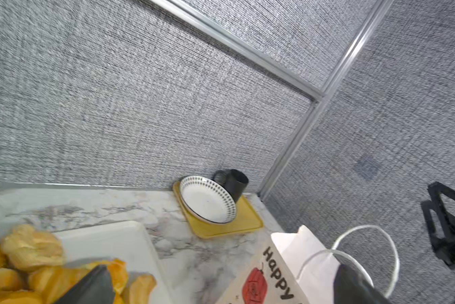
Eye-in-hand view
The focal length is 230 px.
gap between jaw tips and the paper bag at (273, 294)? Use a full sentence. The Euclidean distance from the gripper fingertips to the paper bag at (273, 294) is 25.5 cm.
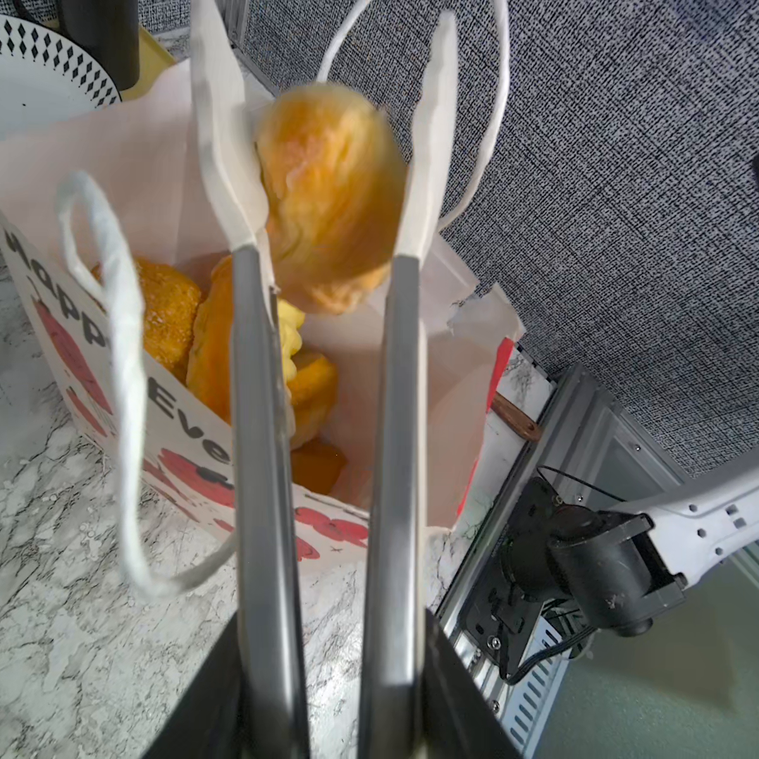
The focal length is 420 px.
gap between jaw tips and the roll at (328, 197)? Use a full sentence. The Euclidean distance from the gripper fingertips to the roll at (328, 197) is 9.8 cm.
